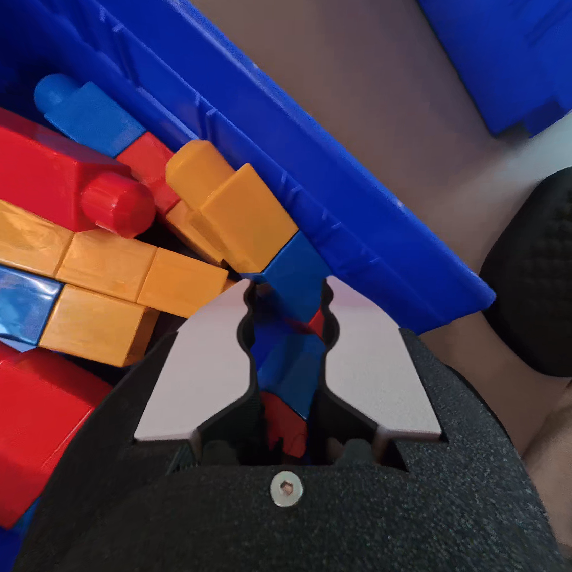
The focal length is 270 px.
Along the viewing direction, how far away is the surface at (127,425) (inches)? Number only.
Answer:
2.5
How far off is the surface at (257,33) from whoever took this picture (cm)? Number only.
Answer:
21.7
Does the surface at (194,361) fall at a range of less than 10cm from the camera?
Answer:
yes
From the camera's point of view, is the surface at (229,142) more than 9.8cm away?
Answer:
yes
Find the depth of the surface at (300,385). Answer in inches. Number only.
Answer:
5.8
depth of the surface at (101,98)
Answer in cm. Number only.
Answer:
15.1
